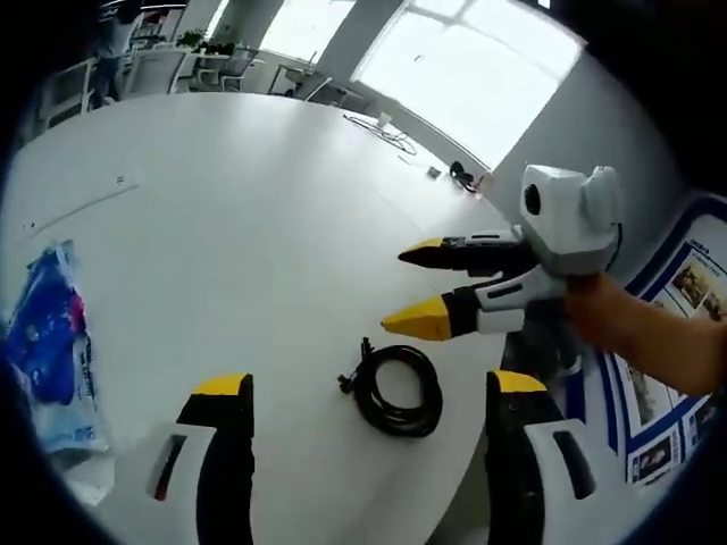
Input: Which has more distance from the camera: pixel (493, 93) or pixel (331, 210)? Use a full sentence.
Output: Between pixel (331, 210) and pixel (493, 93), the object deeper in the scene is pixel (493, 93).
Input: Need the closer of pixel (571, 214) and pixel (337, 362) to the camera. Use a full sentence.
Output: When pixel (571, 214) and pixel (337, 362) are compared by distance to the camera, the closer is pixel (571, 214).
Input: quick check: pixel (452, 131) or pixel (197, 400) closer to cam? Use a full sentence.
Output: Of pixel (452, 131) and pixel (197, 400), the one in front from the camera's view is pixel (197, 400).
